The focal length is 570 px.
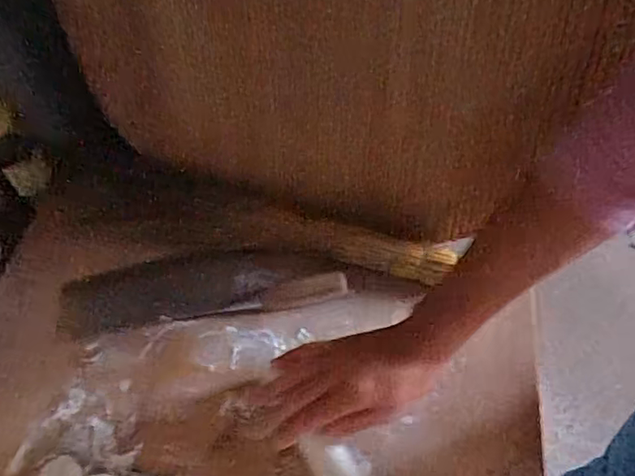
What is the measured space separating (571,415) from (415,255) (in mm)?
960

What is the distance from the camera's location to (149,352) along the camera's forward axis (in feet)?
1.852

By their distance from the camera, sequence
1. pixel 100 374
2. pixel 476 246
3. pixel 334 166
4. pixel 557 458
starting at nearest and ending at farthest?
pixel 476 246 → pixel 100 374 → pixel 334 166 → pixel 557 458

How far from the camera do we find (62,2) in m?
0.503

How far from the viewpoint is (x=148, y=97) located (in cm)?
58.2

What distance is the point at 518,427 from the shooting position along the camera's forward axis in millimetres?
547

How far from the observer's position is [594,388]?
1.352 metres

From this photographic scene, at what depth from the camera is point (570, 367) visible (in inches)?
53.81

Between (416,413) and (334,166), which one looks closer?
(416,413)

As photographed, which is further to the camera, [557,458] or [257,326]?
[557,458]

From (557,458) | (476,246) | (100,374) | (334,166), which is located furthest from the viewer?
(557,458)

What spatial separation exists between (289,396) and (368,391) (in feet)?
0.225

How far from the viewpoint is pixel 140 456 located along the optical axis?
1.668 ft

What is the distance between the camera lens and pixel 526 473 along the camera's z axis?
52.5cm

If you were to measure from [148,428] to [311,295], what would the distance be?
20.2 cm

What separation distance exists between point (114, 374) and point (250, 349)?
132mm

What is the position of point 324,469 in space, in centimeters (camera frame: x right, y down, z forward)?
(0.6, 20.6, 50.9)

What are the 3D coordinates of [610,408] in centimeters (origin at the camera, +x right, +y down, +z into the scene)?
(69.4, 40.5, 135.2)

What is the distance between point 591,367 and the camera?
136.1 centimetres

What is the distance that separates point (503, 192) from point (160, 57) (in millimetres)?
380

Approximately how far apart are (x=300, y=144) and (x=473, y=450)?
1.150ft

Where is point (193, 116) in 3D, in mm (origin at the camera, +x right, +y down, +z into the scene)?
(-130, -127, 598)

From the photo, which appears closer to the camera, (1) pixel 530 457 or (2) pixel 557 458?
(1) pixel 530 457
